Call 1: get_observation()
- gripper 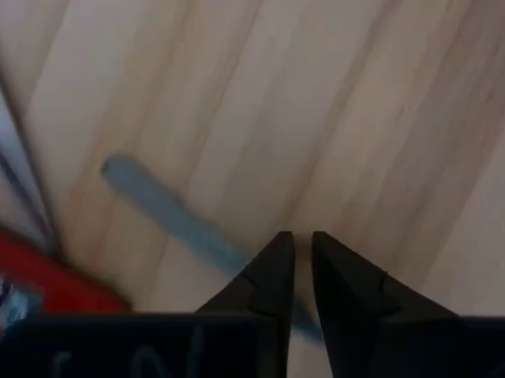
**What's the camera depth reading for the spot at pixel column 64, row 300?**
4.1 in

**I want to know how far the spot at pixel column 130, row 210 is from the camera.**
4.4 in

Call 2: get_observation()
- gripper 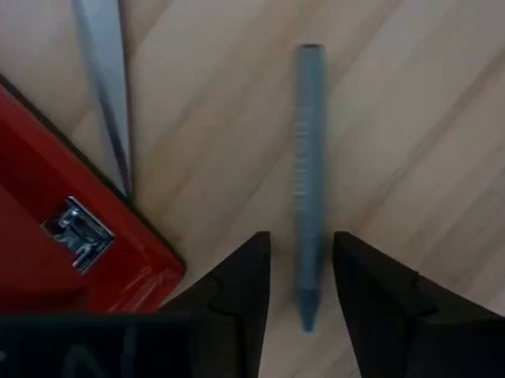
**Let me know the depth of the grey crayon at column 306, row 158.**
4.1 in

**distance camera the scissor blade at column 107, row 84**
4.2 in

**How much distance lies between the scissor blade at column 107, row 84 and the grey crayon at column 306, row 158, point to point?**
2.5 in

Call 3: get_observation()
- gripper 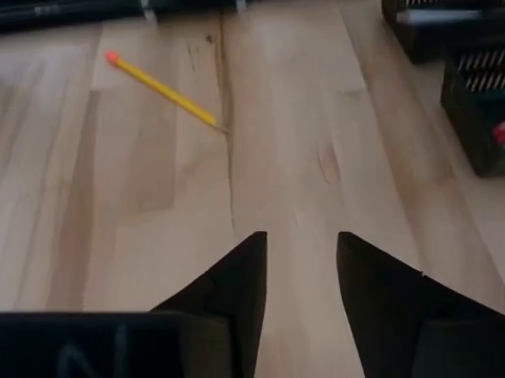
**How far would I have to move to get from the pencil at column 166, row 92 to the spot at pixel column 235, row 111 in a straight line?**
3.1 in

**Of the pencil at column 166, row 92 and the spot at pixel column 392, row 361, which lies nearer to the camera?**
The spot at pixel column 392, row 361

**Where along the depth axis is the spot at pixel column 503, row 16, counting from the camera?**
11.5 in

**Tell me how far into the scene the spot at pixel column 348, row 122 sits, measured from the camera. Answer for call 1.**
4.2 in

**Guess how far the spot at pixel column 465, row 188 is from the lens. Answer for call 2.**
4.0 in

